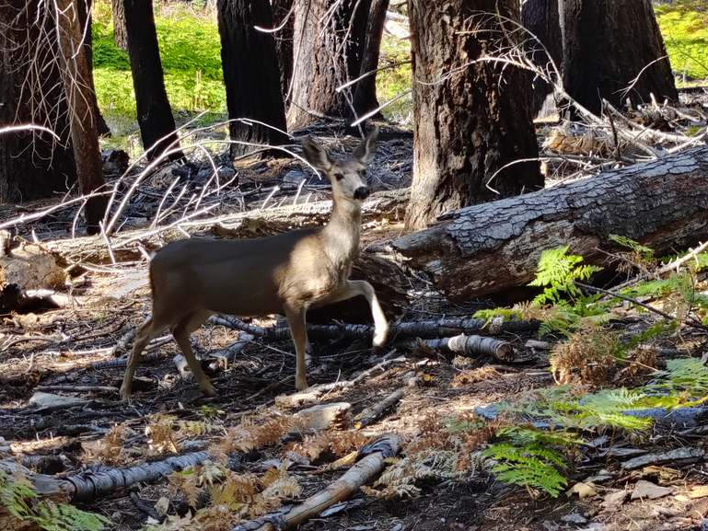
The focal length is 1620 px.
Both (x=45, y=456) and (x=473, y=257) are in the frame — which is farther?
(x=473, y=257)

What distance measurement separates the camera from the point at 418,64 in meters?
16.1

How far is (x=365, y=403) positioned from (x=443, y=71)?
5.81m

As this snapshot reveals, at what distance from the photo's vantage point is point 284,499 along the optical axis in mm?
7367

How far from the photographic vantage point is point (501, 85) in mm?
15923

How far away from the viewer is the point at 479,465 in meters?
7.58

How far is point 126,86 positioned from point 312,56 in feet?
57.0

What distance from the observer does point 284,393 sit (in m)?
12.1

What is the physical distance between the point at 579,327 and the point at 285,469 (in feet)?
7.17

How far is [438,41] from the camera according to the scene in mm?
15743

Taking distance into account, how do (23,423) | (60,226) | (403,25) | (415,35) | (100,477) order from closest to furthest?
1. (100,477)
2. (23,423)
3. (415,35)
4. (60,226)
5. (403,25)

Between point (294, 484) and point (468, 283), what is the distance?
17.2 ft

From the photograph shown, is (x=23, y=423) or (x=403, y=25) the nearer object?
(x=23, y=423)

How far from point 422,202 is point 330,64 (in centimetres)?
1360

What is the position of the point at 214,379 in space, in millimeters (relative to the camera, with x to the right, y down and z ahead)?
(-1135, 932, 13194)

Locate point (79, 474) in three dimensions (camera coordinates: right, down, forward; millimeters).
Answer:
(-1364, 1039, 8038)

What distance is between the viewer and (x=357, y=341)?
13648mm

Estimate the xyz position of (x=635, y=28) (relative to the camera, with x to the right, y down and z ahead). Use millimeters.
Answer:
(4266, -3597, 24488)

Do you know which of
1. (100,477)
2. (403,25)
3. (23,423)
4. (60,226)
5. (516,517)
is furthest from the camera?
(403,25)

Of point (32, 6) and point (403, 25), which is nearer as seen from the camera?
point (32, 6)

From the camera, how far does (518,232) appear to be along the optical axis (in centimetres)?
1271

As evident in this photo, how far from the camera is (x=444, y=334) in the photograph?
40.8ft

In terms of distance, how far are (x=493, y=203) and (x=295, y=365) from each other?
83.2 inches
